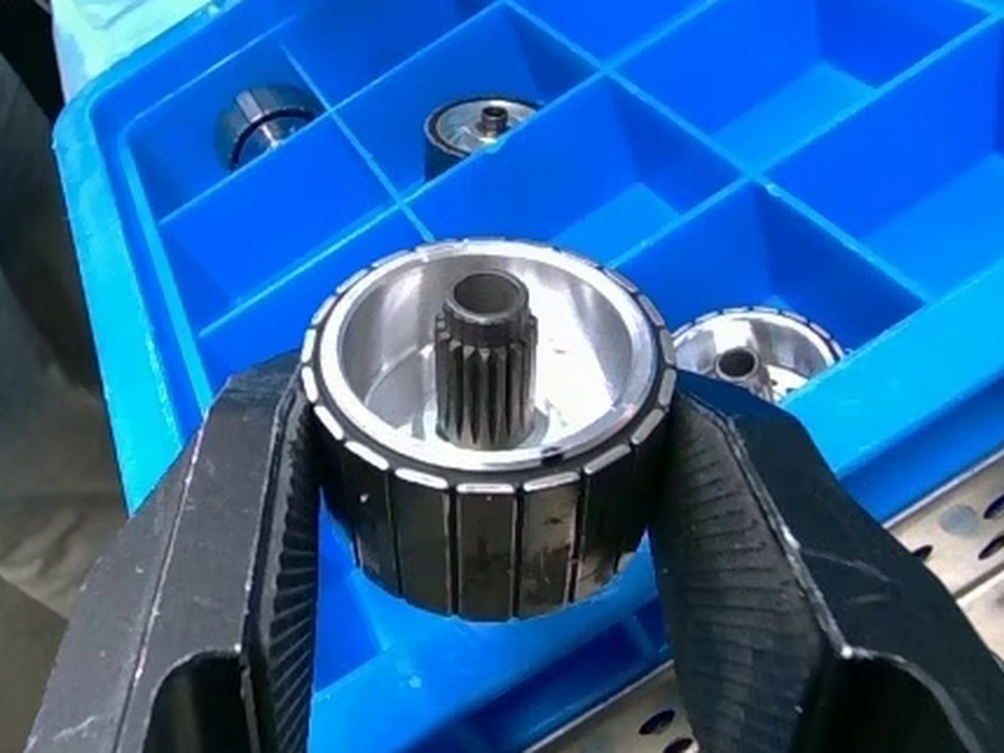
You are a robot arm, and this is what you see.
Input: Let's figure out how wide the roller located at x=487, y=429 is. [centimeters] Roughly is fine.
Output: 3 cm
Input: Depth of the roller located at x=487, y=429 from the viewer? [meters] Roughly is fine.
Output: 0.08 m
